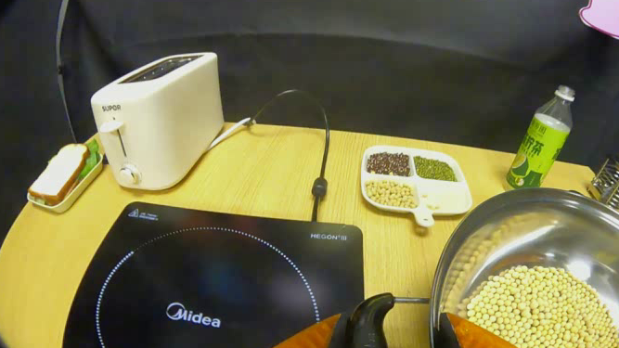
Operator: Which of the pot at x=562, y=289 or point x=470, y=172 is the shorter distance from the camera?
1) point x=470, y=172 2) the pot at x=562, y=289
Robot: 2
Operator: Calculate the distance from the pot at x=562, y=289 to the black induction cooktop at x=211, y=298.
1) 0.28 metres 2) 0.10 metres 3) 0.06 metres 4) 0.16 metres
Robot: 1
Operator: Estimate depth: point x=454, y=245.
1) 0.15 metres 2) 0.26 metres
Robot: 1
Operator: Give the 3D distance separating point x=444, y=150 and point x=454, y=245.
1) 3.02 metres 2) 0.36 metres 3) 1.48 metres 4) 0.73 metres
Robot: 2
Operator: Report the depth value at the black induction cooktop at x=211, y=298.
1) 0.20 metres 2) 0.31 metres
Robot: 1
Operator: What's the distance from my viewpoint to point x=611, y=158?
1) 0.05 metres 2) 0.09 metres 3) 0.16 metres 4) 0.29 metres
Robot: 4
